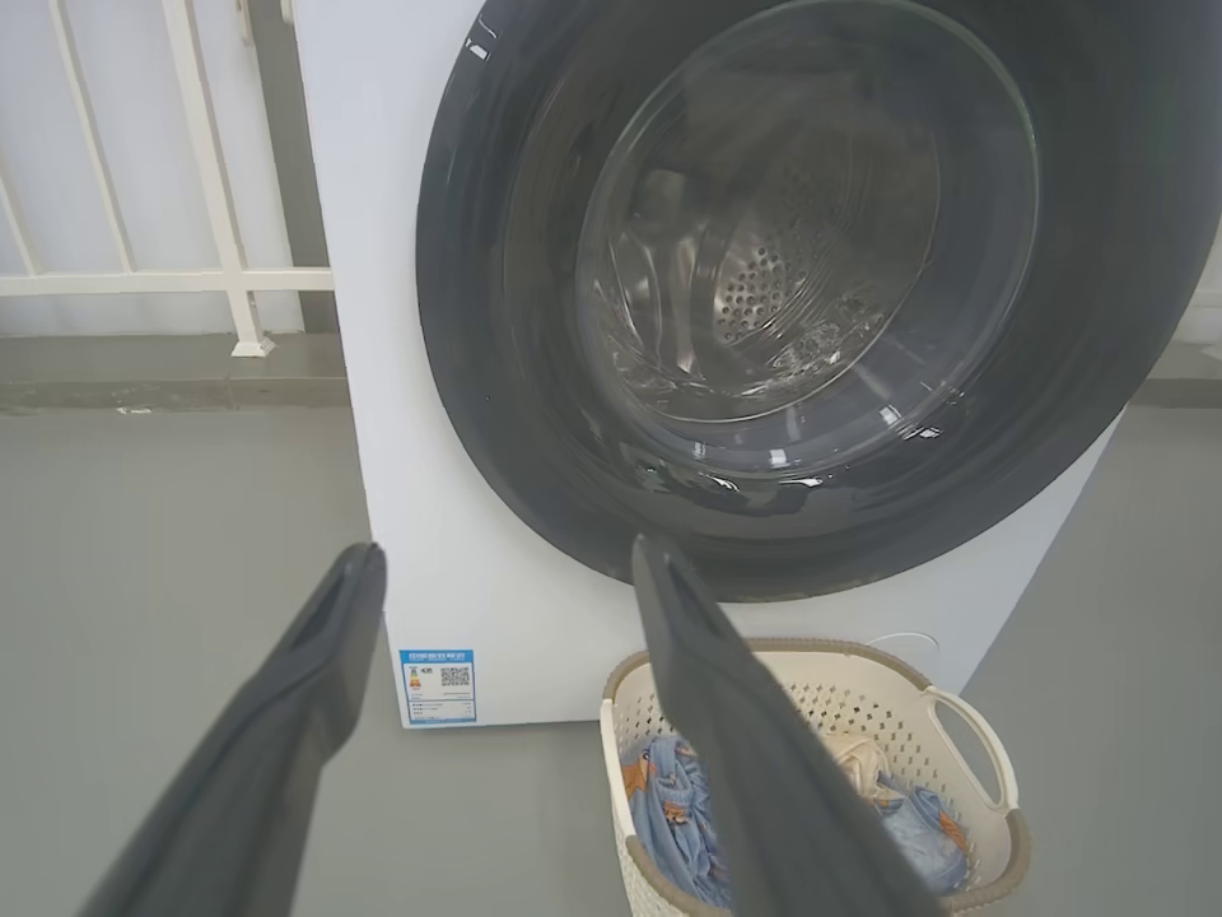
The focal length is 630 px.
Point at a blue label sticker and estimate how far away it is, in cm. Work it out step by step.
Location: (438, 684)
Edge pixels: (404, 688), (474, 685)
Apparent size = √((474 - 404)² + (688 - 685)²) = 70 px
Real size ≈ 6.1 cm
Depth = focal length × real size / apparent size = 630 × 6.1 / 70 = 54.9 cm
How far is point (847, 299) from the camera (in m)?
0.446
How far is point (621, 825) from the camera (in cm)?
40.1
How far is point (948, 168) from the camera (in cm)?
38.2
